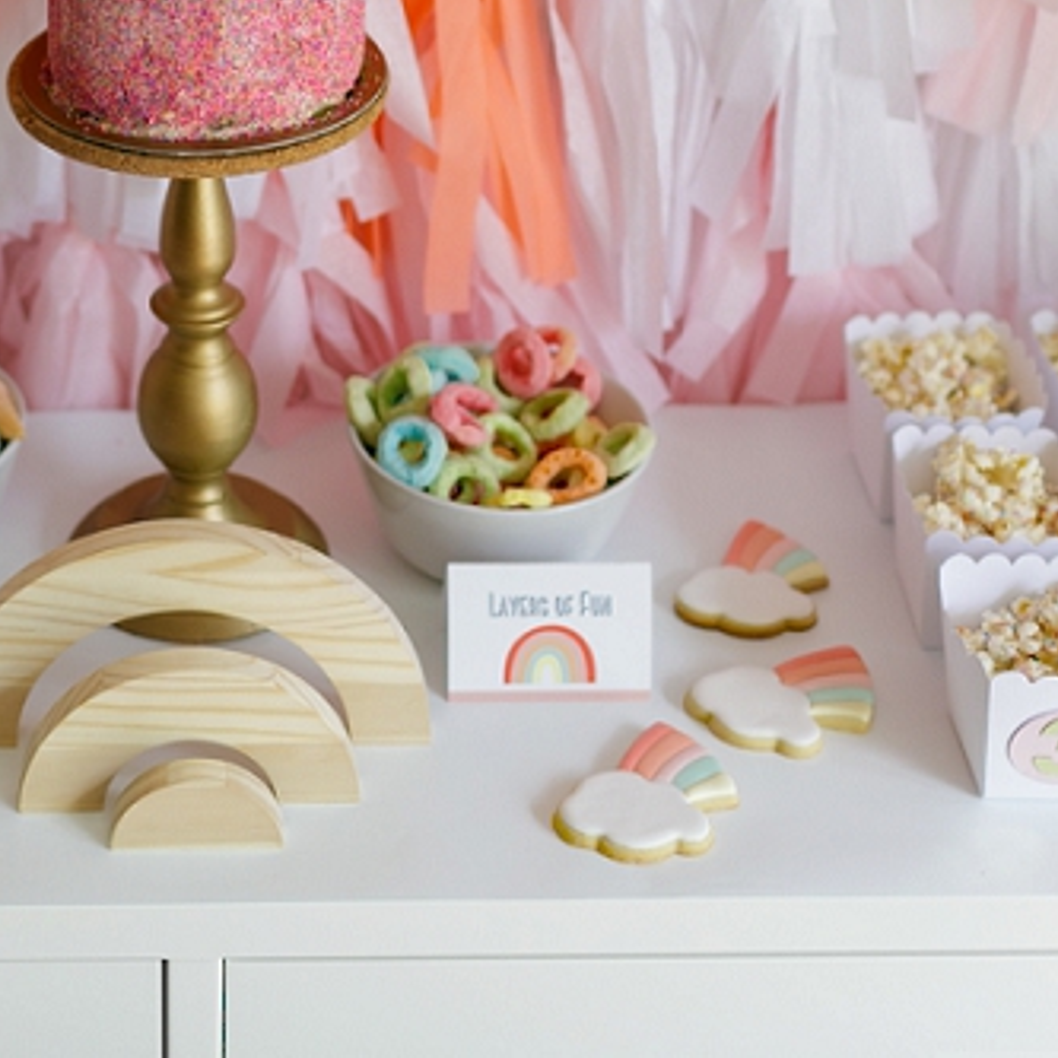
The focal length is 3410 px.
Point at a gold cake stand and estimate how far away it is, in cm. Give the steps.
Location: (192, 303)
Edges: (185, 144), (211, 633)
Apparent span = sqrt((211 - 185)^2 + (633 - 144)^2) = 490 px
Physical span ≈ 25.9 cm
Distance = focal length * physical span / apparent span = 3410 * 25.9 / 490 = 180.2 cm
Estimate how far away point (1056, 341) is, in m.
1.949
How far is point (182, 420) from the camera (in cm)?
180.8
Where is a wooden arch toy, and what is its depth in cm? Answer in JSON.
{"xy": [166, 589], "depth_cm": 171.9}
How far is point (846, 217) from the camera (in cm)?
196.3
